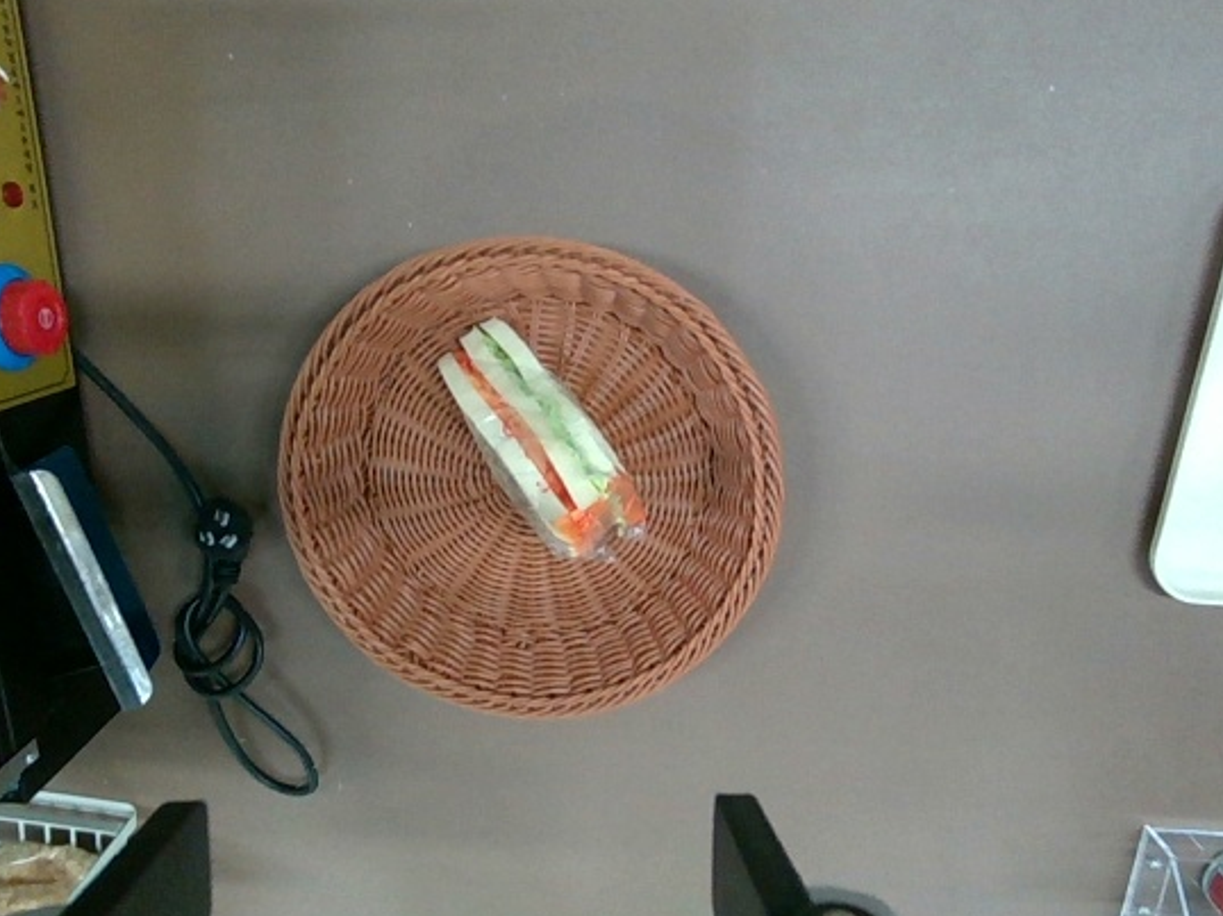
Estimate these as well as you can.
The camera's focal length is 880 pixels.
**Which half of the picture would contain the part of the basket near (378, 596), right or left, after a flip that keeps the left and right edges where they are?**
Left.

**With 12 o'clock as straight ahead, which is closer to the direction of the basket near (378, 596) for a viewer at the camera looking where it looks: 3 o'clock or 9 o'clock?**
9 o'clock.

